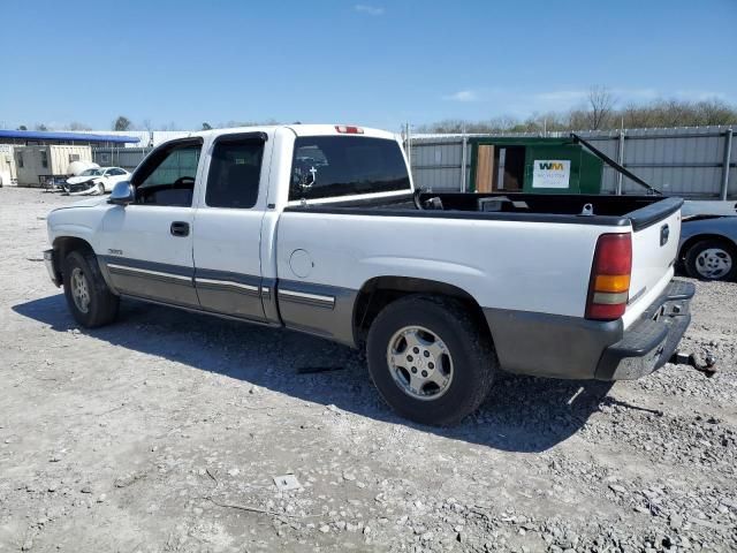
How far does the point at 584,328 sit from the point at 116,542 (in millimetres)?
2520

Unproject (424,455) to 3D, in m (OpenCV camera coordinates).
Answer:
(0.33, 1.04, 3.45)

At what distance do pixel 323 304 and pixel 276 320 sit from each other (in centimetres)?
54

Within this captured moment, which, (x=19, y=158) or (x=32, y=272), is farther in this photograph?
(x=19, y=158)

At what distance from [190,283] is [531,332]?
2.89 metres

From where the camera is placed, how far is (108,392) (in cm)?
450

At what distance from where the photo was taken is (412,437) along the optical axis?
3680 mm

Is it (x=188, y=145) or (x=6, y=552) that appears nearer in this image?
(x=6, y=552)

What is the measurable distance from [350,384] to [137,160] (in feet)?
117

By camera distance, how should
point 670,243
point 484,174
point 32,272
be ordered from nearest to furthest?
point 670,243 → point 32,272 → point 484,174

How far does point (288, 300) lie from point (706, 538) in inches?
111

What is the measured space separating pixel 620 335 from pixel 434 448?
4.09 ft

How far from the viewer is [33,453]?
141 inches

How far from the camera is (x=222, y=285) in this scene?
4.63 meters

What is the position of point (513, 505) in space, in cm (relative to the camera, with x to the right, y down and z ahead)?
(72, 114, 295)

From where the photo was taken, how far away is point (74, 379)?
4.78 m

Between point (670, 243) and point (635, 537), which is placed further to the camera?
point (670, 243)

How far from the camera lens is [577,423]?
3.81 metres

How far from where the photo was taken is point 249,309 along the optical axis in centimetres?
454

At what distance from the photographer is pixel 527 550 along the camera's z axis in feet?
8.59

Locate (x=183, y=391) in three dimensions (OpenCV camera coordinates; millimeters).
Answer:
(-1403, 870, 4484)

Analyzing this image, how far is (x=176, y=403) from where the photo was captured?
14.0 feet

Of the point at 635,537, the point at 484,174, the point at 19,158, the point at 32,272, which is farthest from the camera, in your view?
the point at 19,158
